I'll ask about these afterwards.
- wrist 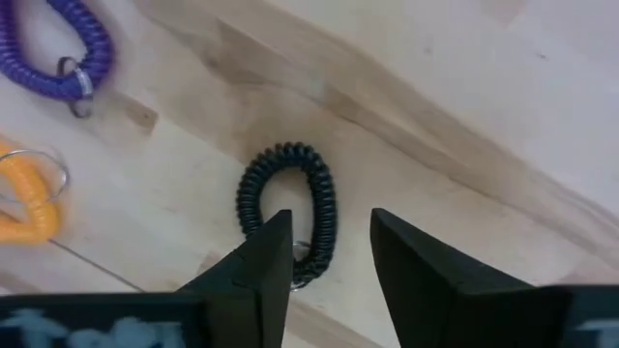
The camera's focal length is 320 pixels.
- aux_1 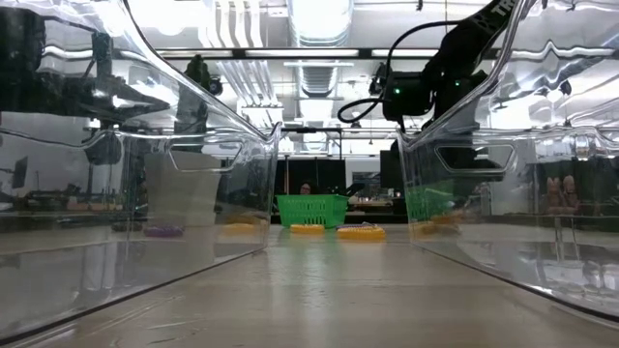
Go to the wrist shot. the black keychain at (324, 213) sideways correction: Left 0.004 metres
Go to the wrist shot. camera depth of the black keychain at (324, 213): 0.127 metres
